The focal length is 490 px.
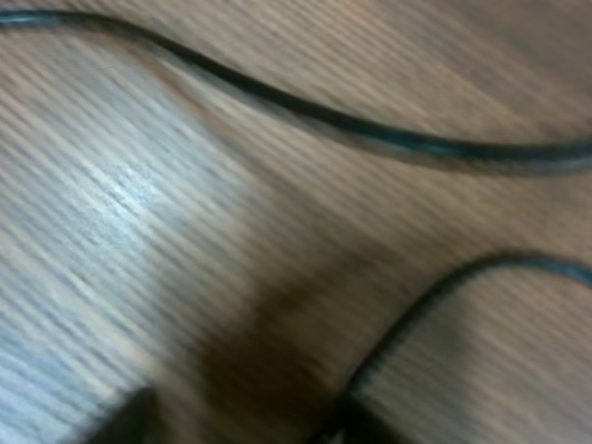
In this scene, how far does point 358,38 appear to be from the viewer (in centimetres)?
11.1

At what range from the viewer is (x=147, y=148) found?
3.99 inches

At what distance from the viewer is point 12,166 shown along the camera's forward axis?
97mm

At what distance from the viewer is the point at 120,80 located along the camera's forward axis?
10.2 centimetres

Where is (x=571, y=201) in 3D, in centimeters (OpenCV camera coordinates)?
(6.2, -0.4, 11.7)

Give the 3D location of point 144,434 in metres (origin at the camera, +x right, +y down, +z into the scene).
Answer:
(-0.025, 0.035, 0.078)

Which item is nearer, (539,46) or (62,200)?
(62,200)

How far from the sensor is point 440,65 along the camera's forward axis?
0.114 meters

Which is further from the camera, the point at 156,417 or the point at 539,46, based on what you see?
the point at 539,46

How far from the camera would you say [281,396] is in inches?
4.03

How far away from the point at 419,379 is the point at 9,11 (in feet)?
0.386

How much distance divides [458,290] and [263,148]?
53mm

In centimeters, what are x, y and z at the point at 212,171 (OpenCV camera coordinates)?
(-1.8, -1.1, 10.4)

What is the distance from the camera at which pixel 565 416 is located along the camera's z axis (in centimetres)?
11.3

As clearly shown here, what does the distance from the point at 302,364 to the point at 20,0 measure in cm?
9.8

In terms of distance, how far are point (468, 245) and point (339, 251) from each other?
29mm

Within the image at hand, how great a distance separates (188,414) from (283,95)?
0.071m

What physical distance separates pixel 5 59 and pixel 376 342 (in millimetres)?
99

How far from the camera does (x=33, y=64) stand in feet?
0.325

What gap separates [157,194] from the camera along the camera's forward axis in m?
0.101
